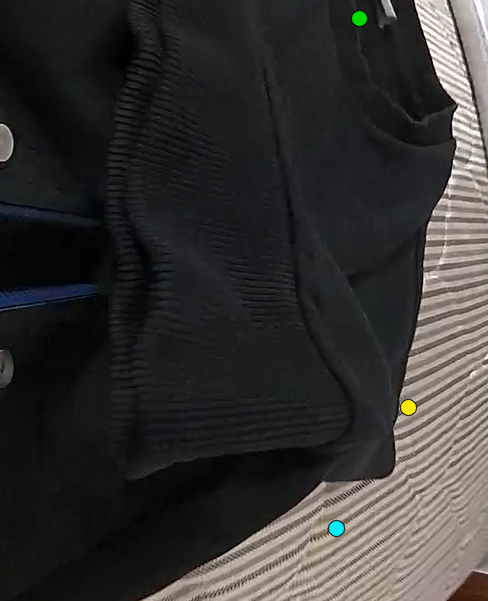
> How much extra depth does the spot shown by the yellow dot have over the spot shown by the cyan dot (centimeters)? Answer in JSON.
{"estimate_cm": 3.9}
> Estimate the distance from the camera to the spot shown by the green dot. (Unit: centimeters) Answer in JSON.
{"estimate_cm": 24.1}
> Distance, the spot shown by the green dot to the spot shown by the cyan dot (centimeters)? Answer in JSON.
{"estimate_cm": 28.6}
